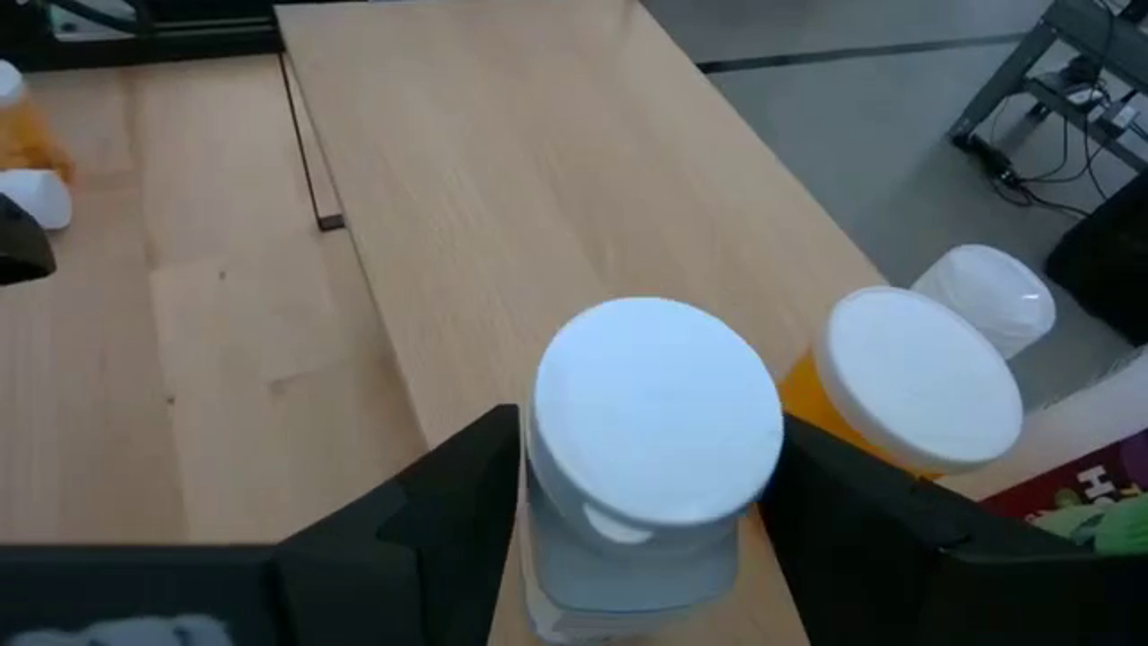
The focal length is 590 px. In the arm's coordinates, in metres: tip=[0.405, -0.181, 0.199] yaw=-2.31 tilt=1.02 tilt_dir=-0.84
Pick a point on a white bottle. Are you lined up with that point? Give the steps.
White bottle: pixel (655, 447)
Spot straight below the gripper: (633, 425)
Offset right in the picture ≈ -0.004 m
Offset up in the picture ≈ -0.017 m
Picture right, in the arm's axes = (cos(yaw), sin(yaw)) = (cos(-2.31), sin(-2.31)) = (-0.674, -0.739)
Picture up, in the arm's axes = (-sin(yaw), cos(yaw)) = (0.739, -0.674)
Move = offset right × picture right + offset up × picture up = -0.004 × (-0.674, -0.739) + (-0.017) × (0.739, -0.674) = (-0.010, 0.014) m
Goal = tip + move = (0.405, -0.181) + (-0.010, 0.014) = (0.395, -0.167) m
Distance to move = √((-0.010)² + 0.014²) = 0.017 m
Lined up (within 0.02 m)? 0.017 < 0.02, so yes
